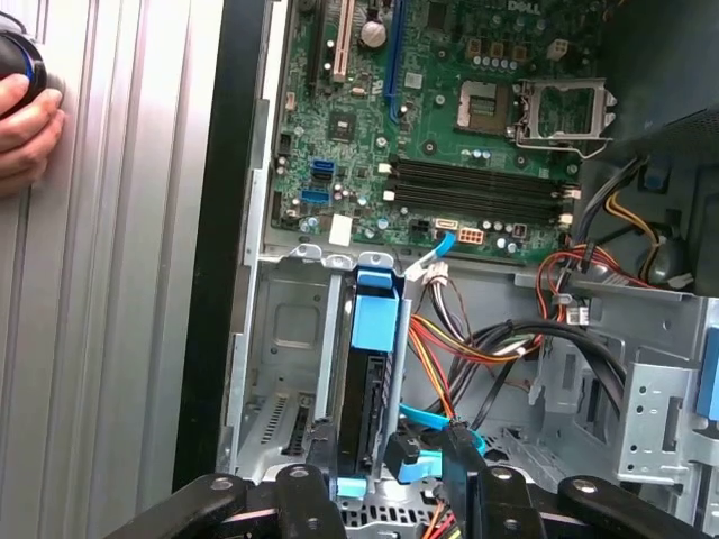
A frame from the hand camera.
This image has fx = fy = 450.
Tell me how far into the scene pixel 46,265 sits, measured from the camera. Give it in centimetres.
Around 36.7 cm.
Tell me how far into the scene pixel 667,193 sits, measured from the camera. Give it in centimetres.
Around 37.8 cm.
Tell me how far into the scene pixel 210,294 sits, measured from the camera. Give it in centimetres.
Around 20.1 cm.
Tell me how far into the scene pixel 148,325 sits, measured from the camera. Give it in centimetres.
Around 37.4 cm.
